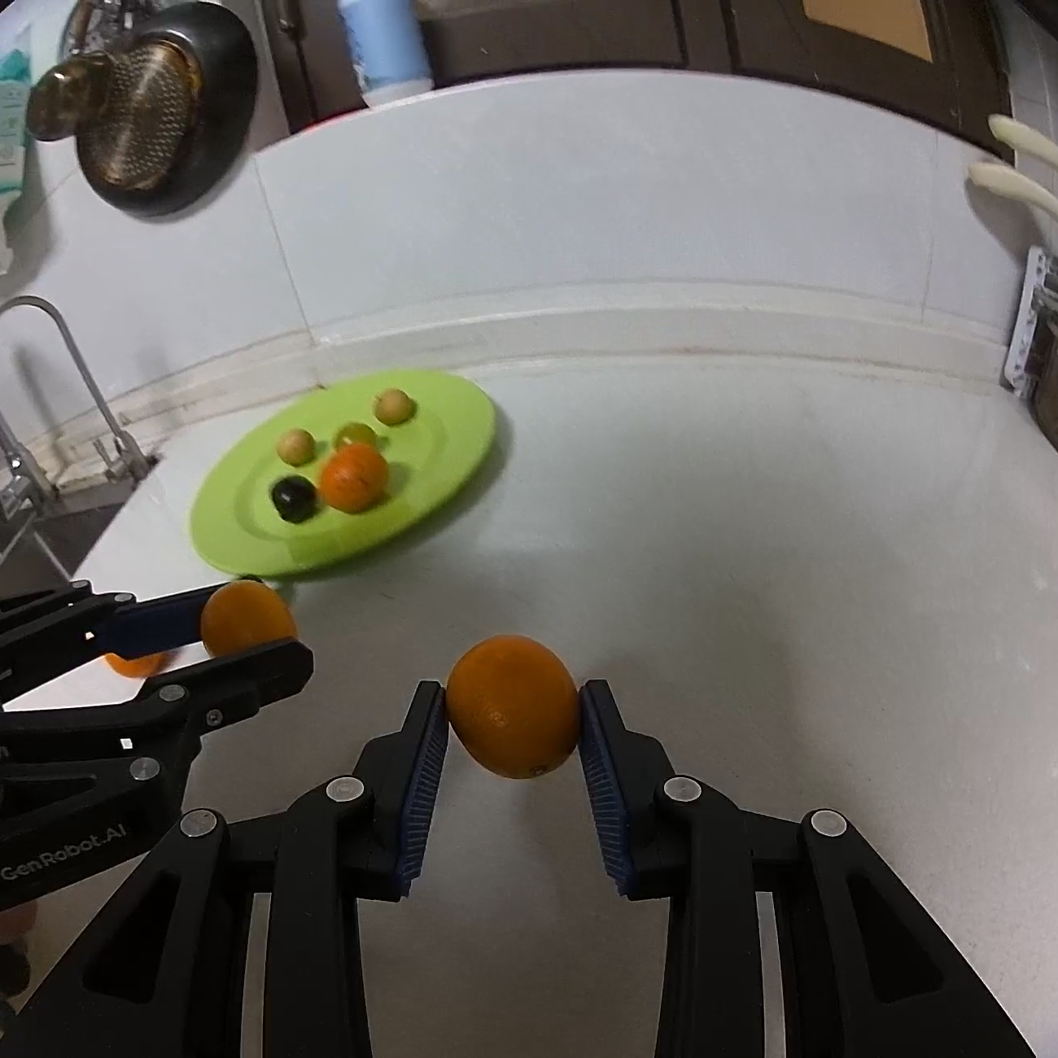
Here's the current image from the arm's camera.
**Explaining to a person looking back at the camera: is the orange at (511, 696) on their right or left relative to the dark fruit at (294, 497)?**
left

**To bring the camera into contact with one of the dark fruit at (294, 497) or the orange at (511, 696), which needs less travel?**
the orange

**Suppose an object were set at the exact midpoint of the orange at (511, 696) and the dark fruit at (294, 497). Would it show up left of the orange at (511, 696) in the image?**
yes

